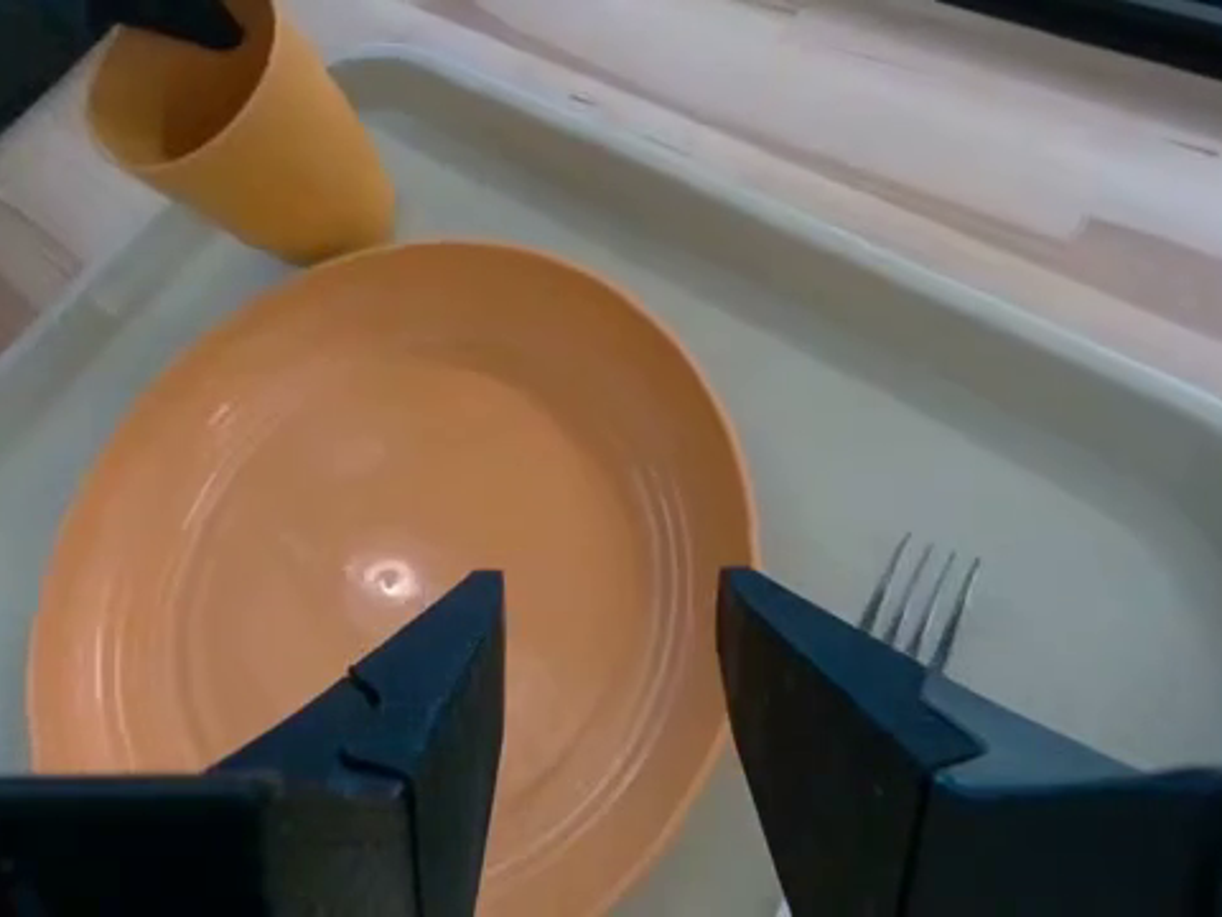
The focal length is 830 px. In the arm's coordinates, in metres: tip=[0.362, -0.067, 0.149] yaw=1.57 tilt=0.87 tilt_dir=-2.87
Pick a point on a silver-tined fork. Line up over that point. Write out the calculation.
Silver-tined fork: at (907, 604)
Where the gripper would land: (740, 750)
Offset right in the picture ~ 0.053 m
Offset up in the picture ~ 0.040 m
Picture right, in the arm's axes = (cos(yaw), sin(yaw)) = (cos(1.57), sin(1.57)) = (0.001, 1.000)
Picture up, in the arm's axes = (-sin(yaw), cos(yaw)) = (-1.000, 0.001)
Move = offset right * picture right + offset up * picture up = 0.053 * (0.001, 1.000) + 0.040 * (-1.000, 0.001) = (-0.040, 0.053) m
Goal = tip + move = (0.362, -0.067) + (-0.040, 0.053) = (0.322, -0.014) m
Distance to move = sqrt((-0.040)**2 + 0.053**2) = 0.066 m
Lined up before the move (within 0.02 m)? 0.066 >= 0.02, so no
